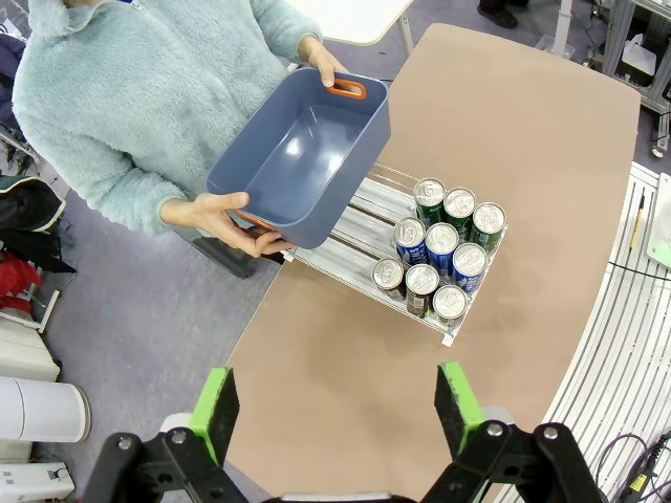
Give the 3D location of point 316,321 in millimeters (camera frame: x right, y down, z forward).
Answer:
(-43, 132, 731)

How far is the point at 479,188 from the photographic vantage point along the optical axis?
0.71 metres

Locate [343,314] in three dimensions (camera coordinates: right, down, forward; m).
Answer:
(0.010, 0.117, 0.719)

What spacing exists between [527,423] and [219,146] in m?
0.74

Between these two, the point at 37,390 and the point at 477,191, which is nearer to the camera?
the point at 477,191

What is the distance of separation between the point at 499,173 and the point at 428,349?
0.38 m

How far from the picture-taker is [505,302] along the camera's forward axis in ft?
2.09

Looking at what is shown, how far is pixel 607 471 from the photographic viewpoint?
1.863ft

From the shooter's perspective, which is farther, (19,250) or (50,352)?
(50,352)

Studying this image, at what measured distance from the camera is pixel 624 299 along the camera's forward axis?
66.9 cm

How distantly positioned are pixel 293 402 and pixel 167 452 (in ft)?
2.15

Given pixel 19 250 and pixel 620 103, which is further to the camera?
pixel 19 250

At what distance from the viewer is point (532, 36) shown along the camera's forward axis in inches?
72.36

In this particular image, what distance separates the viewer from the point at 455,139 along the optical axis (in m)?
0.76

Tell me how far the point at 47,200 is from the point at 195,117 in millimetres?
2292

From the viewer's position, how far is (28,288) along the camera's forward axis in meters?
2.17

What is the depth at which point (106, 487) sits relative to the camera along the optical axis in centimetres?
6.5

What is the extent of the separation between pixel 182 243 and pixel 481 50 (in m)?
1.80

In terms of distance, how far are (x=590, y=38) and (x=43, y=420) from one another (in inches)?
156.21

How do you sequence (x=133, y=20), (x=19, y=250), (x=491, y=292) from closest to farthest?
(x=133, y=20), (x=491, y=292), (x=19, y=250)

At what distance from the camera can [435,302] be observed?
553 millimetres

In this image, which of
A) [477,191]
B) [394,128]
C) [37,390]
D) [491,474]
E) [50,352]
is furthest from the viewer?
[50,352]

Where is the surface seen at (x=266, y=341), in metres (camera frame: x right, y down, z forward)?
(-0.146, 0.178, 0.748)
